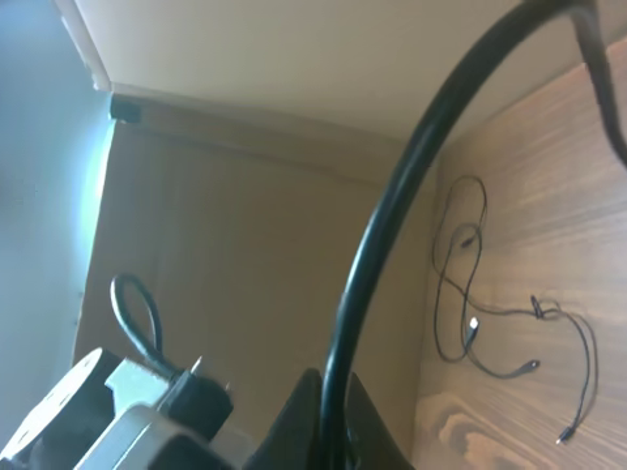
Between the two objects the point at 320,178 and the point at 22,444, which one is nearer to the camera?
the point at 22,444

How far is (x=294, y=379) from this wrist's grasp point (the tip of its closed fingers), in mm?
874

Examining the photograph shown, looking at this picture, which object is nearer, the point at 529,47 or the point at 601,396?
the point at 601,396

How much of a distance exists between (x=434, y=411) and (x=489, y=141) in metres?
0.565

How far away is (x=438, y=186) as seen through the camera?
3.334 feet

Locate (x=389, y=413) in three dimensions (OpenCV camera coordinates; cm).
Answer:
(17.2, 40.0, 94.2)

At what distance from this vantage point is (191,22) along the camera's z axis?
66.2 centimetres

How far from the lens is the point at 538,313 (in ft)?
2.043

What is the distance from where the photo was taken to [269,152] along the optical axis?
0.962m

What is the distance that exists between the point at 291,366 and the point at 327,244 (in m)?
0.277

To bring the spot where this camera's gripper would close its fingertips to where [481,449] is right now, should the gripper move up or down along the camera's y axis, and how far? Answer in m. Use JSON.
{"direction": "down", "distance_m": 0.331}

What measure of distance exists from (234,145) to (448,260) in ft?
1.759

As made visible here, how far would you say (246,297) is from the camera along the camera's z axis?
0.925 metres

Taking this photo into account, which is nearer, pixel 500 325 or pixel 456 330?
pixel 500 325

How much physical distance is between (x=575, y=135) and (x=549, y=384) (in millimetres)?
364

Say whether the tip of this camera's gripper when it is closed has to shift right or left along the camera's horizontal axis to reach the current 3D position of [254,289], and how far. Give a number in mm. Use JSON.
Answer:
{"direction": "left", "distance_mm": 132}

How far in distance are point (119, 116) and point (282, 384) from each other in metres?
0.672

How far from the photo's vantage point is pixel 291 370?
3.028 ft

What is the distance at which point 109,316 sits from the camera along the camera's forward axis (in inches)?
34.88

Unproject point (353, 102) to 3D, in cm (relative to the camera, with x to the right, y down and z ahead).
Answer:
(8.1, -26.5, 84.3)

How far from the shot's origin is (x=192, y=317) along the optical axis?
2.976 ft

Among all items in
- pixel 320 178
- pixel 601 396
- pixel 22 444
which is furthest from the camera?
pixel 320 178

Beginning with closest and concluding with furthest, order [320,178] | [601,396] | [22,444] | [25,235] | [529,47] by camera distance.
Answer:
[22,444] → [601,396] → [529,47] → [320,178] → [25,235]

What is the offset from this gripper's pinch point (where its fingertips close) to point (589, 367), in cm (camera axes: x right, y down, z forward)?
(34.9, 13.5, 42.7)

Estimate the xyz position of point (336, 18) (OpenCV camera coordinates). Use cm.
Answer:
(3.4, -31.2, 60.7)

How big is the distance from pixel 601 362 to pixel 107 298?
86.7 cm

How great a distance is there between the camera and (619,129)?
1.740ft
